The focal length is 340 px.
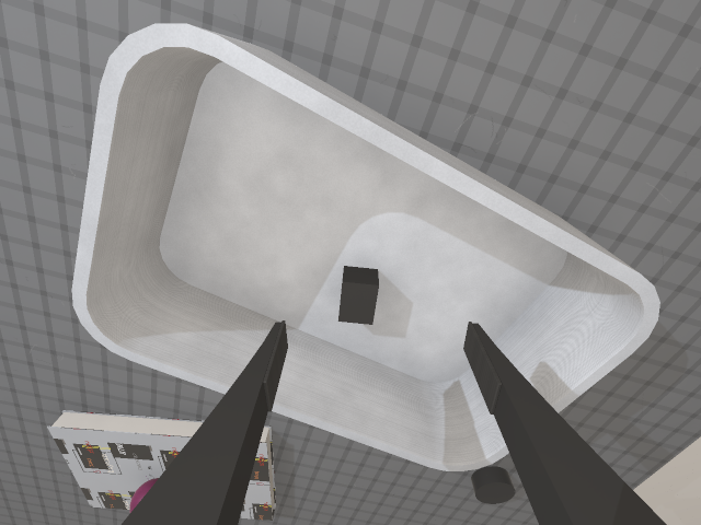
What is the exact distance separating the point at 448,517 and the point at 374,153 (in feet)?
1.459

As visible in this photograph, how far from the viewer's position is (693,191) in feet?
0.722

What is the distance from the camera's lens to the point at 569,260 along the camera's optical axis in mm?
239

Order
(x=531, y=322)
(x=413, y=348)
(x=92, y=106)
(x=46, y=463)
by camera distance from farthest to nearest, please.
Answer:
(x=46, y=463) → (x=413, y=348) → (x=531, y=322) → (x=92, y=106)

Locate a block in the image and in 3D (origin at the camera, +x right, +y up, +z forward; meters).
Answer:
(358, 295), at (0.006, -0.023, 0.236)

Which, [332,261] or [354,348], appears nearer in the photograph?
[332,261]

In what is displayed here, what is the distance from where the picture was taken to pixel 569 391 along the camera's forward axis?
202mm

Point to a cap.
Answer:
[492, 485]

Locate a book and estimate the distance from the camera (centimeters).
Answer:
(142, 455), 34.5 centimeters

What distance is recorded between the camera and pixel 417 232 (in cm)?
23.7

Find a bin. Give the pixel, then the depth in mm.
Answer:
(277, 232), 240 mm

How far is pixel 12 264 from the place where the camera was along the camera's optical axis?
26.4cm

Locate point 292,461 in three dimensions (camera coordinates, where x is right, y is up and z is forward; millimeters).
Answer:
(-63, -217, 373)

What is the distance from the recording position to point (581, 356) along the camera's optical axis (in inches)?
8.07

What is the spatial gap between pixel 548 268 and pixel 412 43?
0.577 feet

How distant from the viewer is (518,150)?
21.2 cm

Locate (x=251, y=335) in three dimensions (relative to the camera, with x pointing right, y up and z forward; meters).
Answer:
(-0.073, -0.054, 0.252)

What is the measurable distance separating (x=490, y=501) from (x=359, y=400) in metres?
0.241

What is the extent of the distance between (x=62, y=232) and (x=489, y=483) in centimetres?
44.5

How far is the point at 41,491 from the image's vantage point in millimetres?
420

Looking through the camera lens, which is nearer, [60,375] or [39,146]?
[39,146]
